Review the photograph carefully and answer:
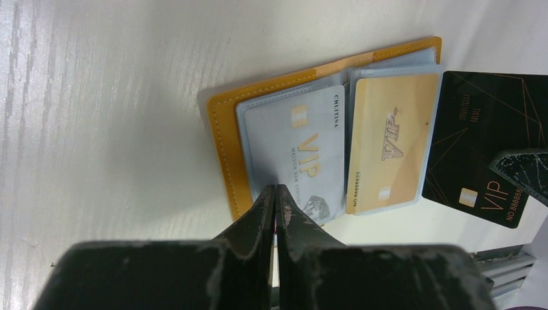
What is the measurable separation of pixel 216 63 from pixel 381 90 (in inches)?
3.53

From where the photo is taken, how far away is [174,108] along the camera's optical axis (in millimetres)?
120

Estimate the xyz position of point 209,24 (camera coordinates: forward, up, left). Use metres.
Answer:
(0.115, 0.054, 0.029)

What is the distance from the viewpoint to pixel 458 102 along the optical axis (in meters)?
0.161

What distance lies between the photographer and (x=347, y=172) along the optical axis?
0.567ft

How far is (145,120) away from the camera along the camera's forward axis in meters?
0.116

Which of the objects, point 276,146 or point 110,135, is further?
point 276,146

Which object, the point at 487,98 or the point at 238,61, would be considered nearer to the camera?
the point at 238,61

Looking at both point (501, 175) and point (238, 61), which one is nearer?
point (238, 61)

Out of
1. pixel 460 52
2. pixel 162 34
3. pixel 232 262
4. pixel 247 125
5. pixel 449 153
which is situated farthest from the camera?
pixel 460 52

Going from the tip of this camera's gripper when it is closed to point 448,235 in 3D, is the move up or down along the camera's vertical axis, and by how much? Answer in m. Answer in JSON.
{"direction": "down", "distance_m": 0.069}

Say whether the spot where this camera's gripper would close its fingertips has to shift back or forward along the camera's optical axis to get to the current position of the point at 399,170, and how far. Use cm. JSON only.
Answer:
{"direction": "forward", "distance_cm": 2.9}

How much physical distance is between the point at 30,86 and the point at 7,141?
0.021 m

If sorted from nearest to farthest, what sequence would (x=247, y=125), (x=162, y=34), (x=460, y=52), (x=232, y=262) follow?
(x=232, y=262) → (x=162, y=34) → (x=247, y=125) → (x=460, y=52)

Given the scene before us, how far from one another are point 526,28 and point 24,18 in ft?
1.093

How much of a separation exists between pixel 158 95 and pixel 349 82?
98mm

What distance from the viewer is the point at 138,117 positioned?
11.4cm

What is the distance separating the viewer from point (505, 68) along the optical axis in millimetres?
240

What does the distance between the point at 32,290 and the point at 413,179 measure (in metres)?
0.210

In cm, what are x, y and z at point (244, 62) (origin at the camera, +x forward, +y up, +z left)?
(12.8, 4.3, 1.6)

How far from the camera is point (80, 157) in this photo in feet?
0.357

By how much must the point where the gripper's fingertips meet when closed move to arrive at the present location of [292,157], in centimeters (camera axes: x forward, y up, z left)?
(0.1, 1.8, -0.9)

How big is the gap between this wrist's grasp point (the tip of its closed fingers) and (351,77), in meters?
0.074

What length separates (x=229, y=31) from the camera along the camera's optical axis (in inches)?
4.71

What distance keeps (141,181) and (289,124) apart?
2.92 inches

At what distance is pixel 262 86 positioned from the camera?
0.439 feet

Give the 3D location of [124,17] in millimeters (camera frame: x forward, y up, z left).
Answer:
(100, 50, 56)
